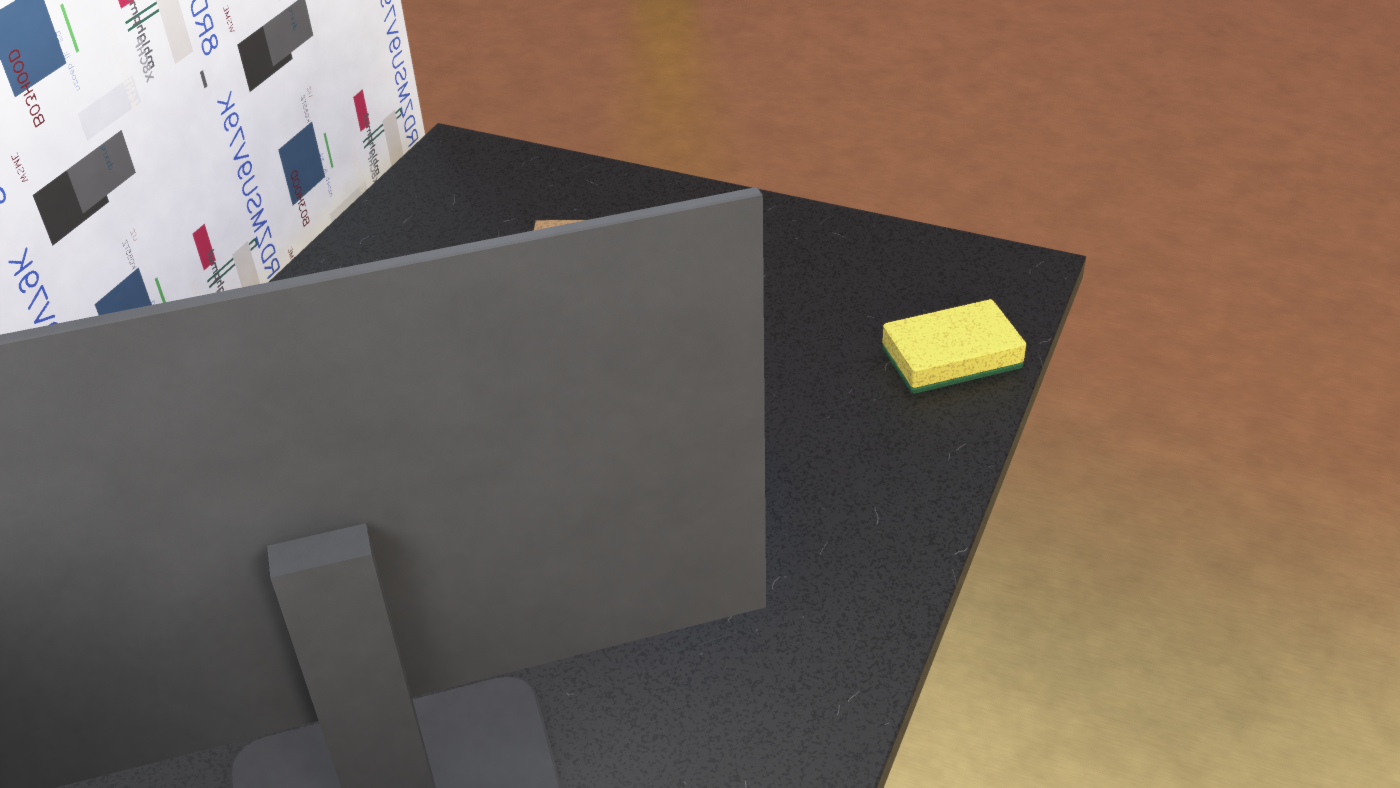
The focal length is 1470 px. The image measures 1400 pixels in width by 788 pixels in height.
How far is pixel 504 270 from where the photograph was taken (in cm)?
75.0

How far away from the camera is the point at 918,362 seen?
1.307 meters

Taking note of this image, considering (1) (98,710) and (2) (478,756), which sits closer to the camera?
(1) (98,710)

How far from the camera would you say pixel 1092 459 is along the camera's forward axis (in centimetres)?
216.6

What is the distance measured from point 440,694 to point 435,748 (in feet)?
0.155

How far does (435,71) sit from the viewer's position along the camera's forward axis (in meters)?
3.129

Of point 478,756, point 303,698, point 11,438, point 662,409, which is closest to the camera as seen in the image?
point 11,438

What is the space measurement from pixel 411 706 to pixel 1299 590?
1.447m

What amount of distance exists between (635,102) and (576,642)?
7.180 feet

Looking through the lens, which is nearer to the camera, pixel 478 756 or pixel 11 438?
pixel 11 438

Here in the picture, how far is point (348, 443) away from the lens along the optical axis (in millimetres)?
791

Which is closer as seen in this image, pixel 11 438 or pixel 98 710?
pixel 11 438

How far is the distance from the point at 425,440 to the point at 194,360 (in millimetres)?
133

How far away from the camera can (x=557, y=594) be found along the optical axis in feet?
2.999

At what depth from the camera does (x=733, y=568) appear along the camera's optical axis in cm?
94.7

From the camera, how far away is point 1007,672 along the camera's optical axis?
6.159 ft

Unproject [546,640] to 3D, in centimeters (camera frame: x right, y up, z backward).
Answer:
(-9.8, -15.8, -93.8)

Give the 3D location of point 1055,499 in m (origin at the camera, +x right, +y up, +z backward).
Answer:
(0.510, -0.151, -2.107)

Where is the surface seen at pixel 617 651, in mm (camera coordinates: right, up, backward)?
(-62, -195, -1109)

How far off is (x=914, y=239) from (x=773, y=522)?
16.77 inches

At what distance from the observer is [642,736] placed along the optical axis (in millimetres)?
1050

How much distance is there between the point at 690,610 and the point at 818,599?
20.6cm

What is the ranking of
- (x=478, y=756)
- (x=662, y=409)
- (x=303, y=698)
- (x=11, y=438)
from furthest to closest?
1. (x=478, y=756)
2. (x=303, y=698)
3. (x=662, y=409)
4. (x=11, y=438)
